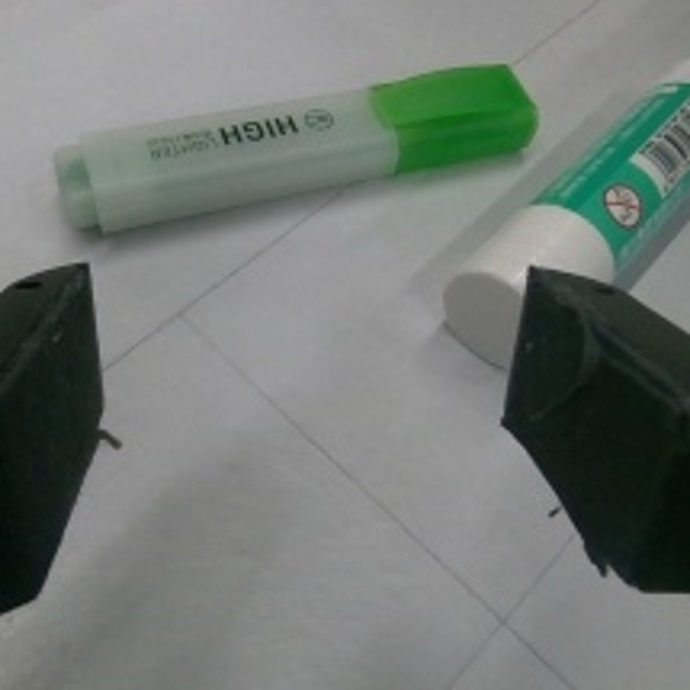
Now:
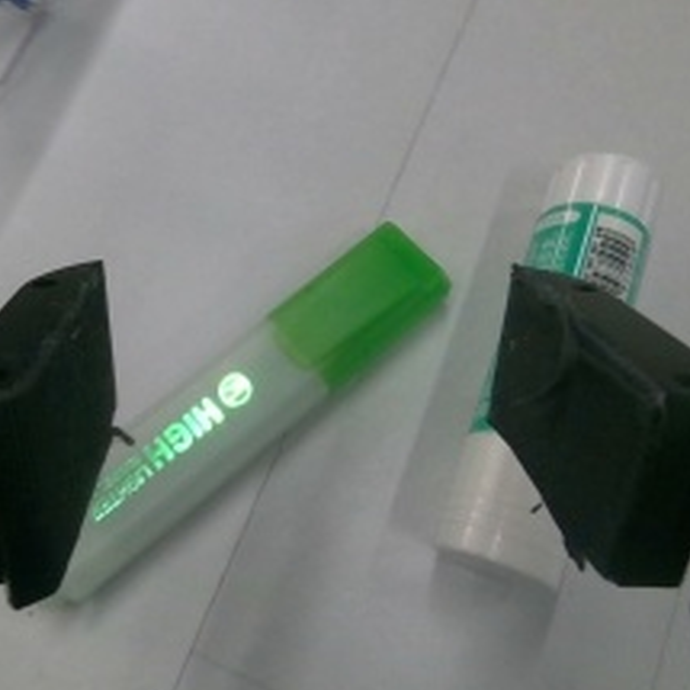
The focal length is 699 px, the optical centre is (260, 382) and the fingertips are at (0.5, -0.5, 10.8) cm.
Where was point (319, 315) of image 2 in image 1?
[415, 97]
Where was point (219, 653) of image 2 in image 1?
[205, 324]
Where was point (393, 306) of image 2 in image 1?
[484, 114]
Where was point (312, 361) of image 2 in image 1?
[396, 124]
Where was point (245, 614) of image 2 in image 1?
[242, 304]
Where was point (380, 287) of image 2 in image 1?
[477, 97]
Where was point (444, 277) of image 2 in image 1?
[535, 117]
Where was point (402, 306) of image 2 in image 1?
[493, 119]
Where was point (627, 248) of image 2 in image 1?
out of view
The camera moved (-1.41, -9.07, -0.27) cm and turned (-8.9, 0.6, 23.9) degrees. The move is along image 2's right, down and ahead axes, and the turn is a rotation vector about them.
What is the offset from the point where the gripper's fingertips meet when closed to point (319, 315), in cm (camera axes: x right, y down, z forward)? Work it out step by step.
In image 1: (415, 97)
Lens distortion: small
With the camera's turn undone = (415, 97) rotated by (8.9, -0.6, -23.9) degrees = (257, -78)
Disparity in y = -78 − 315 = -393 px
Pixels from centre = -78 − 382 = -460 px
Depth = (focal length × move down − pixels from centre × move ahead) ÷ disparity = (699 × (-9.07) − (-460) × (-0.27)) ÷ (-393) = (-6339.93 − 124.2) ÷ (-393) = -6464.13 ÷ (-393) = 16.4 cm
Right of the camera = (x − centre x) × depth ÷ focal length = (319 − 260) × 16.4 ÷ 699 = 1.4 cm
Down from the camera = (y − centre y) × depth ÷ focal length = (315 − 382) × 16.4 ÷ 699 = -1.6 cm
From the fingertips = (right, down, depth) − fingertips = (1.4, -1.6, 16.4) − (0.5, -0.5, 10.8) = (0.9, -1.1, 5.6) cm
Would the fingertips close on that exact spot? no
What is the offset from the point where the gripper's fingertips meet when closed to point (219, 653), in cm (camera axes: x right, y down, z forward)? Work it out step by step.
In image 1: (205, 324)
Lens distortion: small
With the camera's turn undone = (205, 324) rotated by (8.9, -0.6, -23.9) degrees = (155, 245)
Disparity in y = 245 − 653 = -408 px
Pixels from centre = 245 − 382 = -137 px
Depth = (focal length × move down − pixels from centre × move ahead) ÷ disparity = (699 × (-9.07) − (-137) × (-0.27)) ÷ (-408) = (-6339.93 − 36.99) ÷ (-408) = -6376.92 ÷ (-408) = 15.6 cm
Right of the camera = (x − centre x) × depth ÷ focal length = (219 − 260) × 15.6 ÷ 699 = -0.9 cm
Down from the camera = (y − centre y) × depth ÷ focal length = (653 − 382) × 15.6 ÷ 699 = 6.0 cm
From the fingertips = (right, down, depth) − fingertips = (-0.9, 6.0, 15.6) − (0.5, -0.5, 10.8) = (-1.4, 6.5, 4.8) cm
Would the fingertips close on that exact spot? no
